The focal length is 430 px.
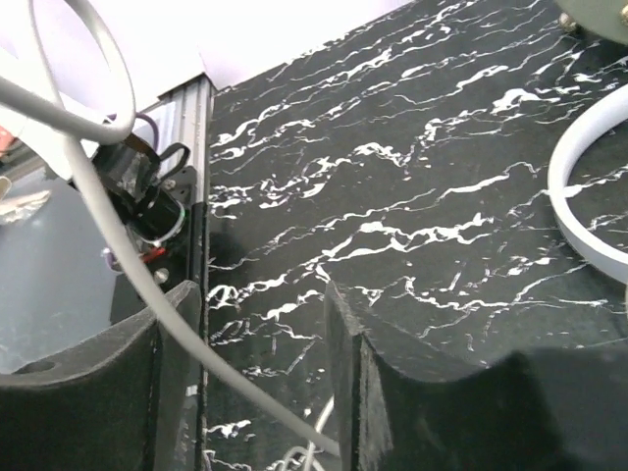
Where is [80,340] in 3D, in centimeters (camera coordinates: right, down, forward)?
(-27.7, 12.4, 48.2)

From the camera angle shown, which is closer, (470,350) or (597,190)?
(470,350)

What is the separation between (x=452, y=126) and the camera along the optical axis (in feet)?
1.485

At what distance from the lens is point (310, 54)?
2.073ft

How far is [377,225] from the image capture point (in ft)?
1.366

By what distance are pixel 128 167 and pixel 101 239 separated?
0.203 metres

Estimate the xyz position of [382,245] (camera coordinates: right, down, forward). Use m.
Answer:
(0.062, 0.010, 0.402)

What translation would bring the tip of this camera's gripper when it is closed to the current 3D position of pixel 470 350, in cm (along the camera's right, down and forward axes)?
(13.4, 6.6, 17.5)

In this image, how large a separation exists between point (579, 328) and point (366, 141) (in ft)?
0.911

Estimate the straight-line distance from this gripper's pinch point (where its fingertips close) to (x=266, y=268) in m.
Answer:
0.292

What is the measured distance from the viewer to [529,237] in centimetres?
35.6

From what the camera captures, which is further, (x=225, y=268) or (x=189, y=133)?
(x=189, y=133)

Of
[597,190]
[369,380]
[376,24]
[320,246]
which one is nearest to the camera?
[369,380]

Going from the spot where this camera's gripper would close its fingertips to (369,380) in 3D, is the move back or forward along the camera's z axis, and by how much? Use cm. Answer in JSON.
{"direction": "back", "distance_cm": 7.5}

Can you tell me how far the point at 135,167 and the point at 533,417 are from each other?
0.451 meters

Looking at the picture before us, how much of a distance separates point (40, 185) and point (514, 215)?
769mm

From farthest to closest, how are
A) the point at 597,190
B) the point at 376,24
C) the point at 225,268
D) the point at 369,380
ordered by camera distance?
the point at 376,24 > the point at 225,268 > the point at 597,190 > the point at 369,380

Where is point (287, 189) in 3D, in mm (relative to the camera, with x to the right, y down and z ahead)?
(-32, -52, 491)

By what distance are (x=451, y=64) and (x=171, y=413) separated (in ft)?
1.667

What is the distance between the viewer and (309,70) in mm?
610

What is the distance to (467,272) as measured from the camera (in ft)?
1.175

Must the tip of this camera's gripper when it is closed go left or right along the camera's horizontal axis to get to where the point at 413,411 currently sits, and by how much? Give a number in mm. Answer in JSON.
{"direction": "right", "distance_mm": 31}

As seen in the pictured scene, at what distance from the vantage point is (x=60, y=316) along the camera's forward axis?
1.705 feet

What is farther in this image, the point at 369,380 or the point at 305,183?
the point at 305,183

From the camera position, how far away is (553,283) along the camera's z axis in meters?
0.329

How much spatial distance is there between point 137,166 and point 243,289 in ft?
0.555

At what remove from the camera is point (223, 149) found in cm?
58.4
